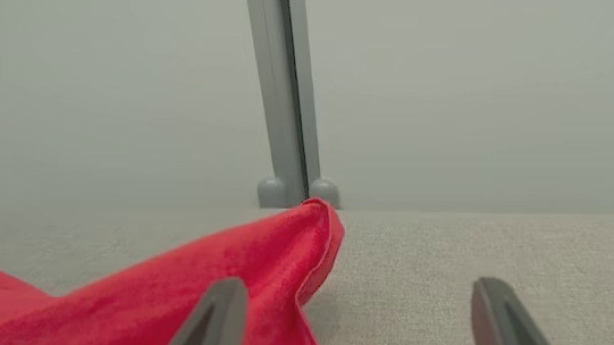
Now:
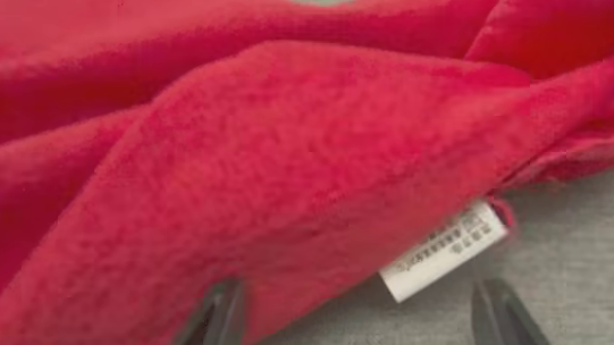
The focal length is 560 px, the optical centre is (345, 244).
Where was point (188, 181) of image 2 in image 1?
out of view
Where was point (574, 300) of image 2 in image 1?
out of view
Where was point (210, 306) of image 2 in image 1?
on the gripper
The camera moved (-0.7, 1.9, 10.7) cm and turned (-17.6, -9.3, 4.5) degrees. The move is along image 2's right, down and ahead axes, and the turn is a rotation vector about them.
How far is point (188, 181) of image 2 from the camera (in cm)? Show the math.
In image 1: out of view, so can't triangulate
Depth by eye ≈ 10.0 cm
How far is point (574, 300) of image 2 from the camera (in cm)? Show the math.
In image 1: out of view, so can't triangulate
Depth by eye ≈ 11.7 cm
